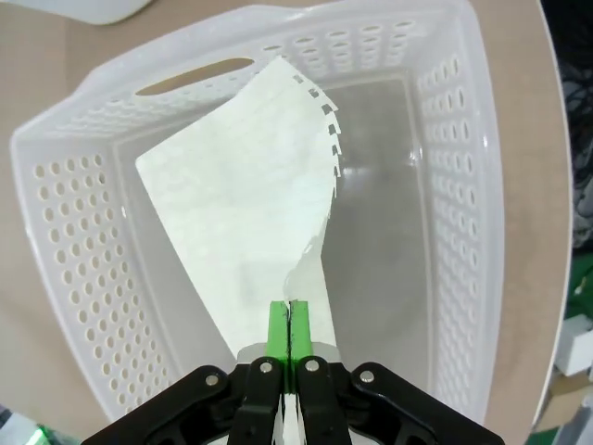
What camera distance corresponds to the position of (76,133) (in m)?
0.15

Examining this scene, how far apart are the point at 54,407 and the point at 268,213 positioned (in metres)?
0.39

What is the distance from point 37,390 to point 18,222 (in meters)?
0.24

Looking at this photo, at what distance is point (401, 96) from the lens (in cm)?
16.0

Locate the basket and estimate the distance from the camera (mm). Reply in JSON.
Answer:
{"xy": [74, 184], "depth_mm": 166}

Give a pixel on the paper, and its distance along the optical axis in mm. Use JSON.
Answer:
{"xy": [232, 204], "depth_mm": 181}

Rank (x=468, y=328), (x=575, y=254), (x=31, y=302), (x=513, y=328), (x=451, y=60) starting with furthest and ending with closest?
1. (x=575, y=254)
2. (x=31, y=302)
3. (x=513, y=328)
4. (x=468, y=328)
5. (x=451, y=60)

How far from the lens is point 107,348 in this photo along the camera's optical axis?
0.17m

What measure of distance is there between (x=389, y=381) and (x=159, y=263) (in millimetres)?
170

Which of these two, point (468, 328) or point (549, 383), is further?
point (549, 383)

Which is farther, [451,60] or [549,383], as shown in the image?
[549,383]

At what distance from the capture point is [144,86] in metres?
0.12

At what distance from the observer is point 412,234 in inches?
7.03

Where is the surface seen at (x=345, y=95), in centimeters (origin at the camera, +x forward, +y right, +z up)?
(16.5, 2.5, 7.0)

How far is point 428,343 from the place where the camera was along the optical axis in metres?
0.19

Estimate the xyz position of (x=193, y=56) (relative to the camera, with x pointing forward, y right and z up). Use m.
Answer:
(0.108, -0.038, 0.064)

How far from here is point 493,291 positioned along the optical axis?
0.357 feet

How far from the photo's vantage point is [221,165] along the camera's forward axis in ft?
0.57

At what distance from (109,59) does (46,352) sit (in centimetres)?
29.4
